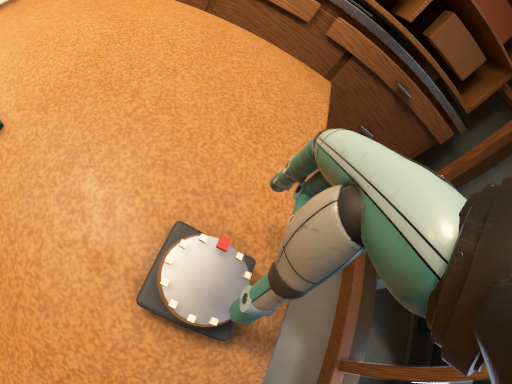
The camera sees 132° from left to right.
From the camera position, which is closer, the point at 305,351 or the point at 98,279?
the point at 98,279

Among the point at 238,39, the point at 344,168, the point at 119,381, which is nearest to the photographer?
the point at 344,168

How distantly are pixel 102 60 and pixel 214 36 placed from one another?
0.307 m

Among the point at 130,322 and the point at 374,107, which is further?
the point at 374,107

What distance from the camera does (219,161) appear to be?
1.039ft

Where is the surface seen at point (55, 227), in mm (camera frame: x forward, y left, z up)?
(178, 230, -41)

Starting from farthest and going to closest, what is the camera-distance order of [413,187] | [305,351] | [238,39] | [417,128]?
1. [305,351]
2. [417,128]
3. [238,39]
4. [413,187]

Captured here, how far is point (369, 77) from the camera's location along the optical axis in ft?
3.327

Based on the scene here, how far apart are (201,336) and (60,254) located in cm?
18.3

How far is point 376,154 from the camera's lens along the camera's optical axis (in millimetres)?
83

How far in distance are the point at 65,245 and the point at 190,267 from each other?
0.156 meters

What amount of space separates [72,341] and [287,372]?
143.3 centimetres

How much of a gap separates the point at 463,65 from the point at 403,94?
1.645 ft

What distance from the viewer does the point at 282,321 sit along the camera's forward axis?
0.824 ft

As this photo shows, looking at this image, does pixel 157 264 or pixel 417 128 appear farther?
pixel 417 128

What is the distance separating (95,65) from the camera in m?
0.290

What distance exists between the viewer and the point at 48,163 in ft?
0.650

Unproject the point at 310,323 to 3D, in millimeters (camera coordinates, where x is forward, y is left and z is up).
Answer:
(1308, -375, -904)

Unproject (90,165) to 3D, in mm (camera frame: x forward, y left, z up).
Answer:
(228, 212, 34)

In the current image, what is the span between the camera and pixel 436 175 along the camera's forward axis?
65mm

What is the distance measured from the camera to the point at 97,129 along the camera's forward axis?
250 mm

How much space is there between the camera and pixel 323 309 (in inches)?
54.99

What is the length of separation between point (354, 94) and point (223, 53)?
97.4 cm
